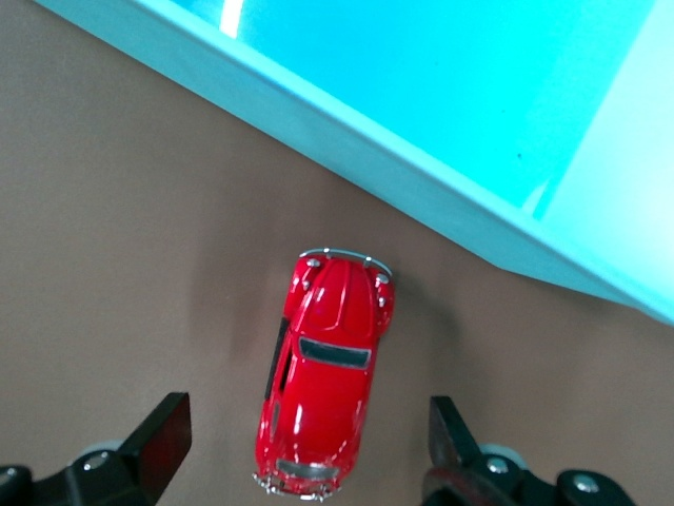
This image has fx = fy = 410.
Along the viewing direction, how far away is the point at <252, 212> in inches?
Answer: 7.2 inches
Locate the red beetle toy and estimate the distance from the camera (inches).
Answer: <324, 371>, 5.3 inches
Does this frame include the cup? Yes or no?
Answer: no
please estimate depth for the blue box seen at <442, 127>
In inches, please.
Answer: 7.4 inches
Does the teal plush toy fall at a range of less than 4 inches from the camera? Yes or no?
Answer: I don't see the teal plush toy anywhere in the frame.
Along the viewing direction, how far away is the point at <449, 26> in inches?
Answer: 7.3 inches
